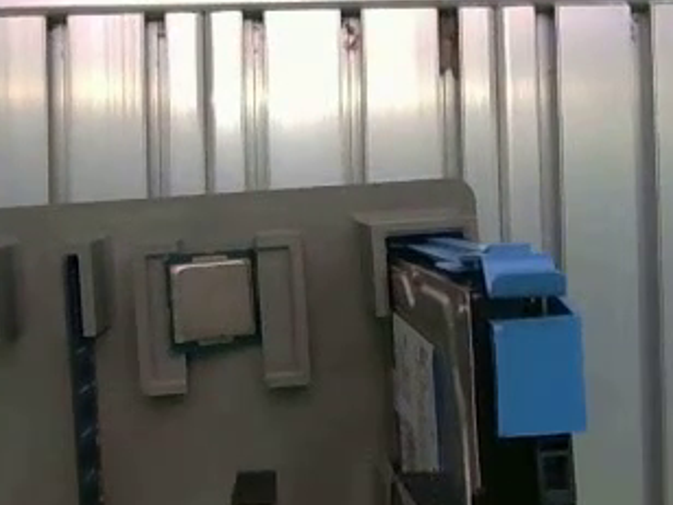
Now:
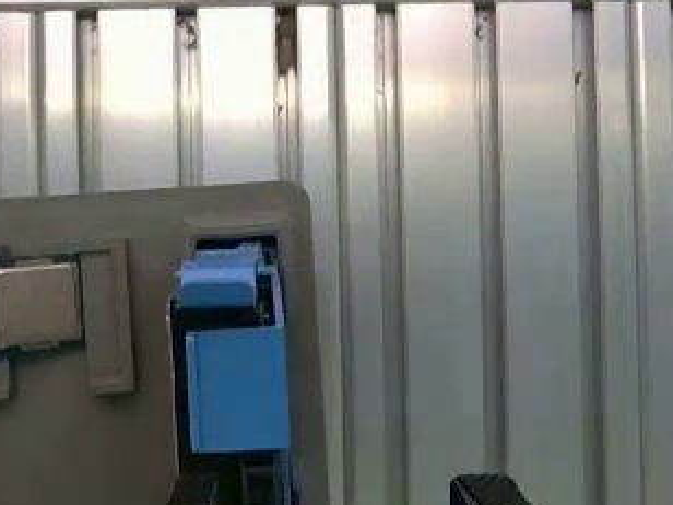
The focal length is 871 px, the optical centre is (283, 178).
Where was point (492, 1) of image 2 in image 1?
[647, 2]
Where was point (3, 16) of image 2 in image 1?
[170, 16]
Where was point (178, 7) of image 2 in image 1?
[342, 8]
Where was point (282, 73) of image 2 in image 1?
[444, 73]
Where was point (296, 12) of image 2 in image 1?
[457, 13]
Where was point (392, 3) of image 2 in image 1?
[550, 4]
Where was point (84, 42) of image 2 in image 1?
[248, 42]
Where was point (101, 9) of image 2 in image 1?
[268, 10]
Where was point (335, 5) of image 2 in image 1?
[495, 6]
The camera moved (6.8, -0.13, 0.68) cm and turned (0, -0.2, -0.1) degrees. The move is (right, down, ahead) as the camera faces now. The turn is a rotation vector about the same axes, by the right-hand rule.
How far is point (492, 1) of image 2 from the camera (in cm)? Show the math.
Same point in image 1: (647, 2)
Lens distortion: small
Corrected for the turn = (647, 2) rotated by (0, 0.2, 0.1) degrees = (651, 2)
Shift in x = 651 - 492 = 159 px
Pixels from centre = 651 - 283 = 368 px
Depth = (focal length * move right - pixels from centre * move ahead) / shift = (871 * 6.8 - 368 * 0.68) / 159 = (5922.8 - 250.24) / 159 = 5672.56 / 159 = 35.7 cm
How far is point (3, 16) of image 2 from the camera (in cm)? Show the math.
Same point in image 1: (170, 16)
Lens distortion: small
Corrected for the turn = (170, 16) rotated by (0, 0.2, 0.1) degrees = (173, 16)
Shift in x = 173 - 3 = 170 px
Pixels from centre = 173 - 283 = -110 px
Depth = (focal length * move right - pixels from centre * move ahead) / shift = (871 * 6.8 - (-110) * 0.68) / 170 = (5922.8 - (-74.8)) / 170 = 5997.6 / 170 = 35.3 cm
